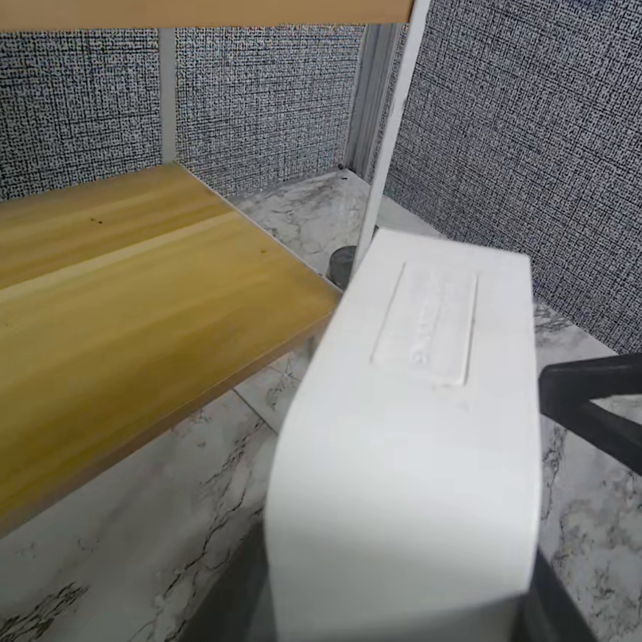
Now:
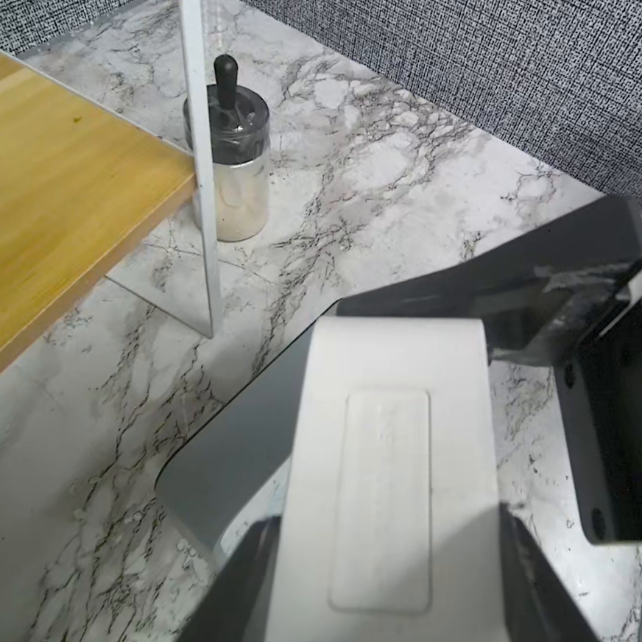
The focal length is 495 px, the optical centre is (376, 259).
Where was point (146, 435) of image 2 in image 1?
[232, 540]
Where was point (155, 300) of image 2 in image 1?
[265, 415]
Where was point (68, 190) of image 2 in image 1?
[249, 297]
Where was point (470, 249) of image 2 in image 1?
[561, 439]
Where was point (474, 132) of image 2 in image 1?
[570, 327]
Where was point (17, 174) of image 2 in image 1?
[217, 279]
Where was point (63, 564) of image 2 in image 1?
out of view
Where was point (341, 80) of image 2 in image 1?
hidden
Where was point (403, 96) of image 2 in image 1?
hidden
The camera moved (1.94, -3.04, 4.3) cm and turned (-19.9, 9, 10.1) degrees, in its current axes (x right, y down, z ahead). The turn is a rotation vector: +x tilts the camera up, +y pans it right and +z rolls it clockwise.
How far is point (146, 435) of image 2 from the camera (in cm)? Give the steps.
Match in image 1: (232, 540)
Lens distortion: small, but non-square pixels can throw off triangulation
Depth ≈ 32.5 cm
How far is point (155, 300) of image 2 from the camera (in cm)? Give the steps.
Match in image 1: (265, 415)
Lens distortion: small, but non-square pixels can throw off triangulation
Depth ≈ 38.0 cm
